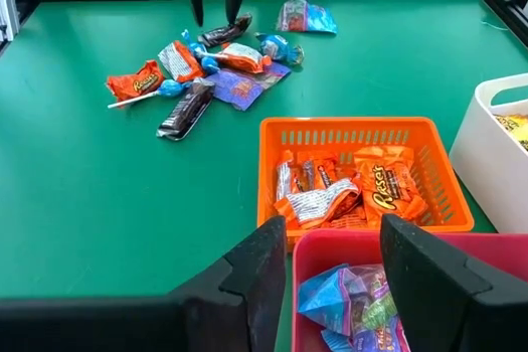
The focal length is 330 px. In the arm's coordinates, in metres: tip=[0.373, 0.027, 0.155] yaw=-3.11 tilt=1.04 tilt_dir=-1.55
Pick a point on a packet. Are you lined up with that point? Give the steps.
Packet: at (383, 161)
Going straight down, the gripper lands at: (310, 345)
Error right in the picture ≈ 0.063 m
Error up in the picture ≈ 0.138 m
Picture right, in the arm's axes = (cos(yaw), sin(yaw)) = (cos(-3.11), sin(-3.11)) = (-1.000, -0.032)
Picture up, in the arm's axes = (-sin(yaw), cos(yaw)) = (0.032, -1.000)
Move = error right · picture right + error up · picture up = 0.063 · (-1.000, -0.032) + 0.138 · (0.032, -1.000) = (-0.059, -0.140) m
Goal = tip + move = (0.373, 0.027) + (-0.059, -0.140) = (0.314, -0.113) m
Length of the move = √((-0.059)² + (-0.140)²) = 0.152 m
Lined up (within 0.02 m)? 0.152 ≥ 0.02, so no
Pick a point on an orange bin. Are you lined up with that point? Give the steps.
Orange bin: at (338, 135)
Going straight down, the gripper lands at: (310, 345)
Error right in the picture ≈ 0.024 m
Error up in the picture ≈ 0.162 m
Picture right, in the arm's axes = (cos(yaw), sin(yaw)) = (cos(-3.11), sin(-3.11)) = (-1.000, -0.032)
Picture up, in the arm's axes = (-sin(yaw), cos(yaw)) = (0.032, -1.000)
Move = error right · picture right + error up · picture up = 0.024 · (-1.000, -0.032) + 0.162 · (0.032, -1.000) = (-0.019, -0.163) m
Goal = tip + move = (0.373, 0.027) + (-0.019, -0.163) = (0.354, -0.136) m
Length of the move = √((-0.019)² + (-0.163)²) = 0.164 m
Lined up (within 0.02 m)? 0.164 ≥ 0.02, so no
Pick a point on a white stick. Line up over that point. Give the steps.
White stick: at (153, 94)
Going straight down, the gripper lands at: (310, 345)
Error right in the picture ≈ -0.174 m
Error up in the picture ≈ 0.249 m
Picture right, in the arm's axes = (cos(yaw), sin(yaw)) = (cos(-3.11), sin(-3.11)) = (-1.000, -0.032)
Picture up, in the arm's axes = (-sin(yaw), cos(yaw)) = (0.032, -1.000)
Move = error right · picture right + error up · picture up = -0.174 · (-1.000, -0.032) + 0.249 · (0.032, -1.000) = (0.182, -0.243) m
Goal = tip + move = (0.373, 0.027) + (0.182, -0.243) = (0.555, -0.216) m
Length of the move = √(0.182² + (-0.243)²) = 0.304 m
Already lined up (within 0.02 m)? 0.304 ≥ 0.02, so no
